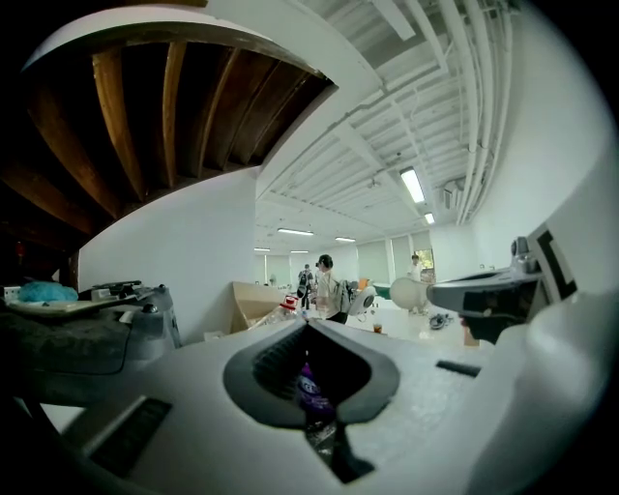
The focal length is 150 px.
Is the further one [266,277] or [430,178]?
[266,277]

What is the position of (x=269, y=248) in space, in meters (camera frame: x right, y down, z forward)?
(-1.479, 0.043, 5.714)

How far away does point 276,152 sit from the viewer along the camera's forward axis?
132.4cm

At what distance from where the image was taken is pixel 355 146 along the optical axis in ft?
4.23

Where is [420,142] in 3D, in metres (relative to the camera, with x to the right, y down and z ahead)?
(1.407, -1.306, 1.294)

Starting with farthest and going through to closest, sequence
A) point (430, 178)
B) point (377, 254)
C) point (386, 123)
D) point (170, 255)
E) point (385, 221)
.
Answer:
point (377, 254)
point (385, 221)
point (430, 178)
point (386, 123)
point (170, 255)

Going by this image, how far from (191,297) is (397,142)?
275.9cm

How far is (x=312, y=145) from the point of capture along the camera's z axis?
123.7cm

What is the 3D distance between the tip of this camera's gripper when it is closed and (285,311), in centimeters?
94.1

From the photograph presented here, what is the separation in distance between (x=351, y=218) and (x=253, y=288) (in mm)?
3353

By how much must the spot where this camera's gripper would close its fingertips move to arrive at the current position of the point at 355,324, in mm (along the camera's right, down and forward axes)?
(1091, 1666, 2850)

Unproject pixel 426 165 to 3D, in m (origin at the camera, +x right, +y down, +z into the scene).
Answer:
(1.850, -1.274, 1.705)

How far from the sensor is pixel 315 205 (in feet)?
10.35

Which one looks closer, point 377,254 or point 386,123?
point 386,123

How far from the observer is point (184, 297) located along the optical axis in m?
1.02

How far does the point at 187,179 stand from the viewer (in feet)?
3.49

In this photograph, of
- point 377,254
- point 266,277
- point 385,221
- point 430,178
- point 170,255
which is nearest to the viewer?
point 170,255

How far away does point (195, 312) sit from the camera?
106.4cm

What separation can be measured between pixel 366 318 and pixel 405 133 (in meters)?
3.26

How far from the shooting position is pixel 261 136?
3.643 feet

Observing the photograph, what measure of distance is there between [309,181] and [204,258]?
1.87 metres

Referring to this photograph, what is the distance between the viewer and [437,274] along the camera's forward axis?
3960 millimetres

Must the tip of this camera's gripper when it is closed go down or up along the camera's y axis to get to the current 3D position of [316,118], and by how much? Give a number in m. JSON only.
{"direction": "up", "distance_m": 1.099}

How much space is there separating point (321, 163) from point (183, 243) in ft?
6.18

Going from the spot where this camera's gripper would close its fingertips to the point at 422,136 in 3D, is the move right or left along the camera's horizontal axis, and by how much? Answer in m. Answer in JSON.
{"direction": "right", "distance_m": 1.367}

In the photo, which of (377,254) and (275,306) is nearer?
(275,306)

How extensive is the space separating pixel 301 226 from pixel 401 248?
3.92m
